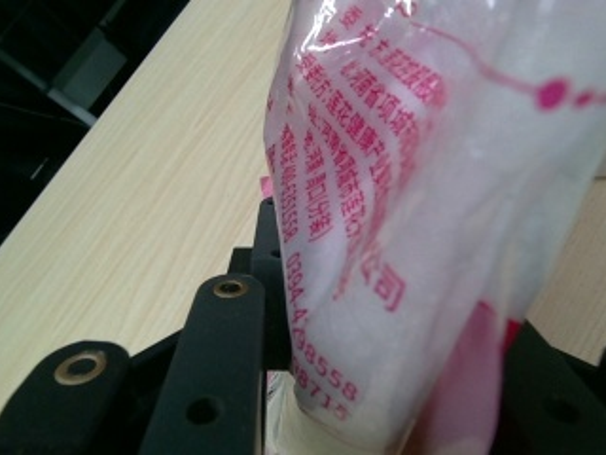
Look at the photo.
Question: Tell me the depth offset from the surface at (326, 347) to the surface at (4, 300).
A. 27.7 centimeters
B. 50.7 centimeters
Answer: A

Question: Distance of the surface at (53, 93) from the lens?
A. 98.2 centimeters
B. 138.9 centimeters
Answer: B

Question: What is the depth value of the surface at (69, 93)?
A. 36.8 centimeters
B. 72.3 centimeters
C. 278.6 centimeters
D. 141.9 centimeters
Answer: D

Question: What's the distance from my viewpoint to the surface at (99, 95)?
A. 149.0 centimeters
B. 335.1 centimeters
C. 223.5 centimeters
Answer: A

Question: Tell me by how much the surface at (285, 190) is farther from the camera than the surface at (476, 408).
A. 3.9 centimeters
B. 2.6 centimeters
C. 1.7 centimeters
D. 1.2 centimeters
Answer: A

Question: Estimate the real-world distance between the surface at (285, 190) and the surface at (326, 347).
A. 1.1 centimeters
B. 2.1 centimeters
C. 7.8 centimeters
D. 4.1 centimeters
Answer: D

